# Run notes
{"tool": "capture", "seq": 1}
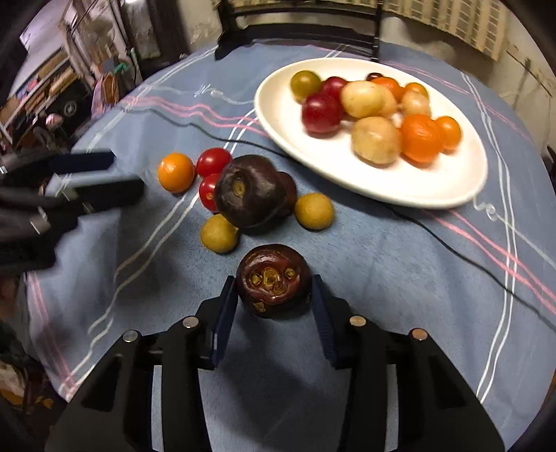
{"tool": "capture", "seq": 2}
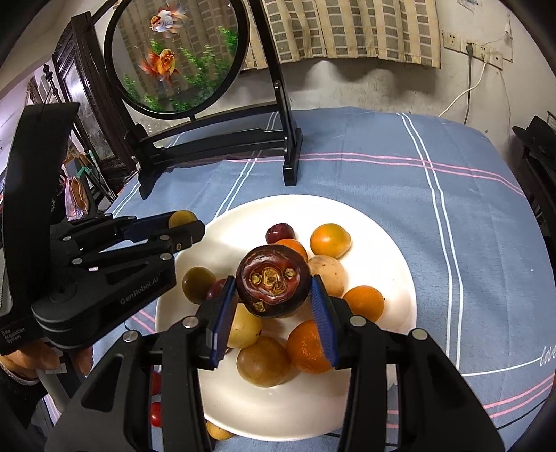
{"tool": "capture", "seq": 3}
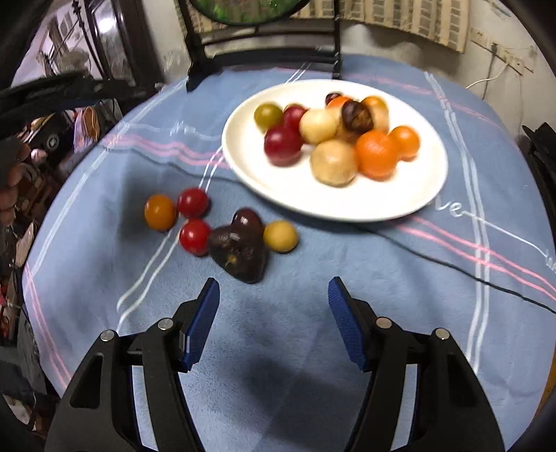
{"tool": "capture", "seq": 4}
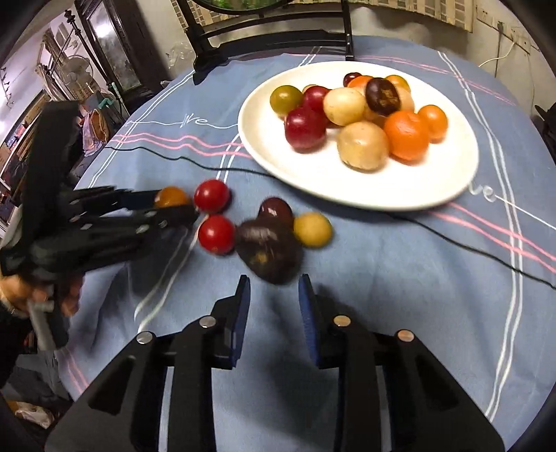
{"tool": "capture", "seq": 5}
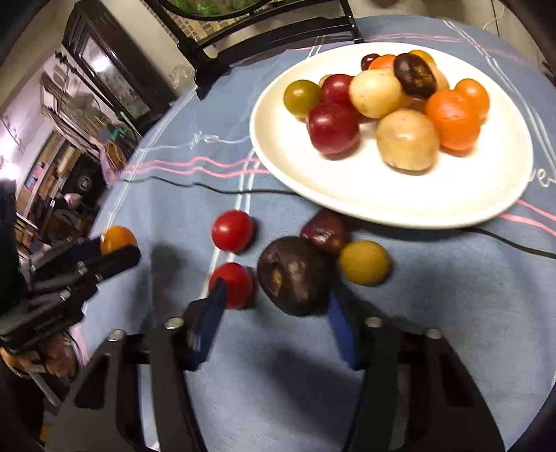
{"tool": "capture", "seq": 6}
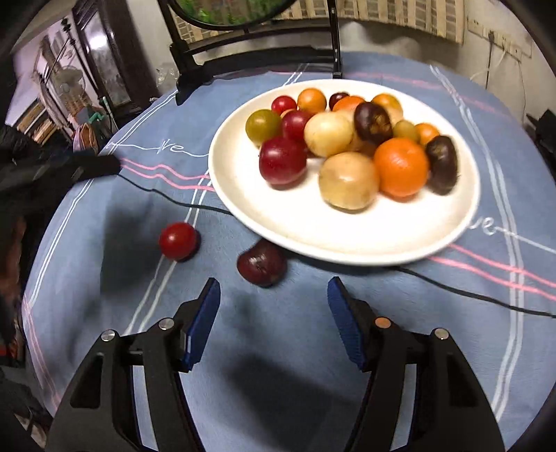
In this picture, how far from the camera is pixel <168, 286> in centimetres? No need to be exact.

16

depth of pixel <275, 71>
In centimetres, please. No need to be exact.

36

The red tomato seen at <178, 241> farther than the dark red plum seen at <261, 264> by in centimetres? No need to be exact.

2

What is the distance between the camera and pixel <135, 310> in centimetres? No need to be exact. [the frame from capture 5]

18

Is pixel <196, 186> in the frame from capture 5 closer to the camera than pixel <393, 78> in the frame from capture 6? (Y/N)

Y

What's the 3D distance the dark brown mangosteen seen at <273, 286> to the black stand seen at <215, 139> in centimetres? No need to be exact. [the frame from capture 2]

35

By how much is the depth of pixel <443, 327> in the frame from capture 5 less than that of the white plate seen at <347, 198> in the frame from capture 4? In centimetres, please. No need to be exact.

5

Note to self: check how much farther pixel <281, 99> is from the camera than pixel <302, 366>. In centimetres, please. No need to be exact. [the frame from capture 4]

8

